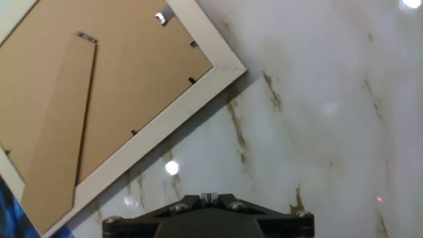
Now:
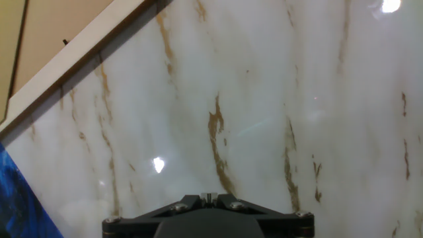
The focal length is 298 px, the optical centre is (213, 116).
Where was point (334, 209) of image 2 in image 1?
out of view
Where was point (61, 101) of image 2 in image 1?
[129, 188]
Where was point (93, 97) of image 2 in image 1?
[163, 185]
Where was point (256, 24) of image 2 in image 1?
[339, 115]
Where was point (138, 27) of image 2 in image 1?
[208, 116]
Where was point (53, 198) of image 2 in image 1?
out of view
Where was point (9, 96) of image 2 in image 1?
[76, 184]
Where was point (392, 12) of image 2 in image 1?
out of view
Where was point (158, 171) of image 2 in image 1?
out of view
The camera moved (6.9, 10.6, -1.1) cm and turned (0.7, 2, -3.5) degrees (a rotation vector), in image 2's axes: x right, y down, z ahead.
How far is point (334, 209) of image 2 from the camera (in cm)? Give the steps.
Match in image 1: out of view, so can't triangulate
Depth ≈ 30.2 cm
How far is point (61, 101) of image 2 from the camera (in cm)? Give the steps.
Match in image 1: (129, 188)
Lens distortion: small
Corrected for the turn = (129, 188) rotated by (-0.7, -2, 3.5) degrees = (113, 187)
Parallax in y = 187 - 101 = 86 px
Pixels from centre = 187 - 116 = 71 px
Depth = (focal length × move down - pixels from centre × move ahead) / parallax = (298 × 10.6 - 71 × (-1.1)) / 86 = (3158.8 - (-78.1)) / 86 = 3236.9 / 86 = 37.6 cm
